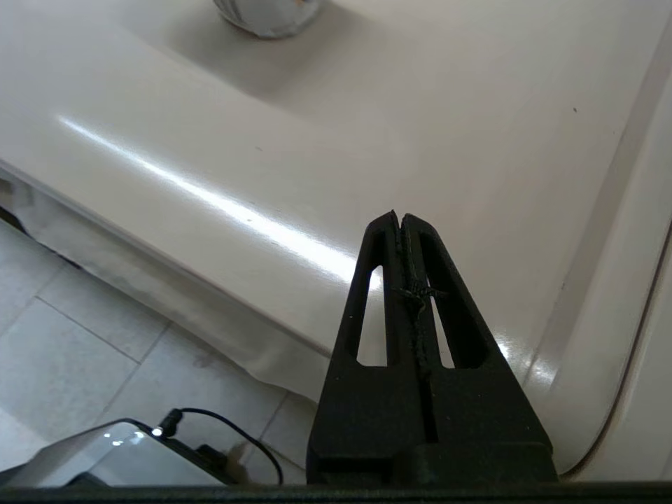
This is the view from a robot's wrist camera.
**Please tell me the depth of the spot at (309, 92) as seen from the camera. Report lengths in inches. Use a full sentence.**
The spot at (309, 92) is at a depth of 7.6 inches.

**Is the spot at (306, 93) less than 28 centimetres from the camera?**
Yep

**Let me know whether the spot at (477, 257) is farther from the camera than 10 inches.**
Nope

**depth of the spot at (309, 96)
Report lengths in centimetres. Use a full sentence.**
The camera sees the spot at (309, 96) at a depth of 19.3 centimetres.

